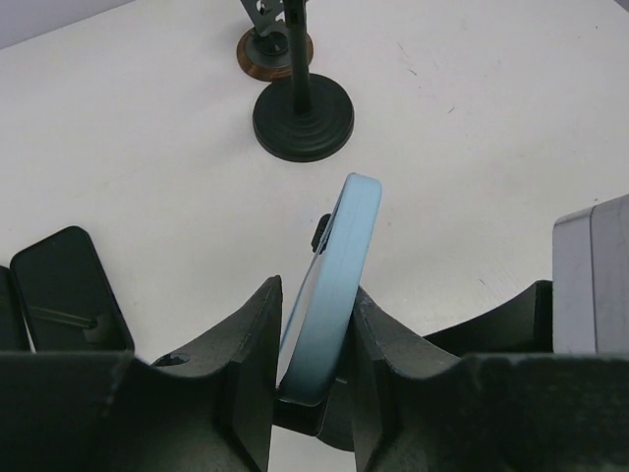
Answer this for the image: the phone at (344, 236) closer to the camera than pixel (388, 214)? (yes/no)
Yes.
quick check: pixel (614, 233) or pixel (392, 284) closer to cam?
Pixel (614, 233).
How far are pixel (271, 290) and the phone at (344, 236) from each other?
3.0 centimetres.
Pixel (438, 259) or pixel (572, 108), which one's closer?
Pixel (438, 259).
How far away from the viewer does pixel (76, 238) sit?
37.3 centimetres.
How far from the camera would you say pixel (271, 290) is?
12.8 centimetres.
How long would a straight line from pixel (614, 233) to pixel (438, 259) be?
29.3 centimetres.
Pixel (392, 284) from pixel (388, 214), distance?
7.2 centimetres.
